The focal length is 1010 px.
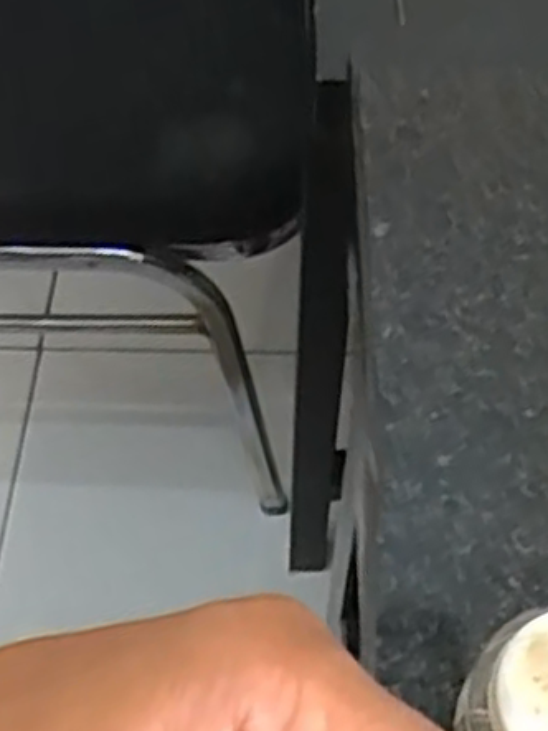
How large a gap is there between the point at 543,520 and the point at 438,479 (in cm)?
2.1

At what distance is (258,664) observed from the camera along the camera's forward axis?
145mm

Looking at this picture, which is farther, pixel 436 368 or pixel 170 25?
pixel 170 25

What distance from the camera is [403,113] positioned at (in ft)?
0.82

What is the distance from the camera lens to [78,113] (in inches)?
43.02

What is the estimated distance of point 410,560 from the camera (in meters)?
0.18

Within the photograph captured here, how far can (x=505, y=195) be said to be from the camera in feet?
0.77

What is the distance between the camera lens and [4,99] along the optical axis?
107.0cm

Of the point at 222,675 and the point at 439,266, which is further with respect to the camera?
the point at 439,266

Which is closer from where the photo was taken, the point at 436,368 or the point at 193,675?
the point at 193,675

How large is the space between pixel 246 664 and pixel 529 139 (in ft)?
0.51

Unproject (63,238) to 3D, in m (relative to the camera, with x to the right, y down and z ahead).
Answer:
(-0.145, -0.088, 0.699)

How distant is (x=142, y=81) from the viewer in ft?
3.40

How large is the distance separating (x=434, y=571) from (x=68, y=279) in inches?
23.24

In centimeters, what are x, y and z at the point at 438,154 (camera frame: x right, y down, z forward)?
(4.0, -5.2, 24.3)

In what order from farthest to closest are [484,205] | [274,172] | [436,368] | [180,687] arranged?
1. [274,172]
2. [484,205]
3. [436,368]
4. [180,687]

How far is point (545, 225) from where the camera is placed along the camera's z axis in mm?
231

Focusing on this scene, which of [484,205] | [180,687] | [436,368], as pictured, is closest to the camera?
[180,687]

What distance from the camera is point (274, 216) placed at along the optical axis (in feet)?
2.28

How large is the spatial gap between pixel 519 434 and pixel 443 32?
263 millimetres

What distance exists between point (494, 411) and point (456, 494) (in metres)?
0.02

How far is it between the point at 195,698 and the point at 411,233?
0.400ft

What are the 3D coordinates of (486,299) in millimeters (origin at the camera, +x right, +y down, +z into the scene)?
(46, -14, 219)
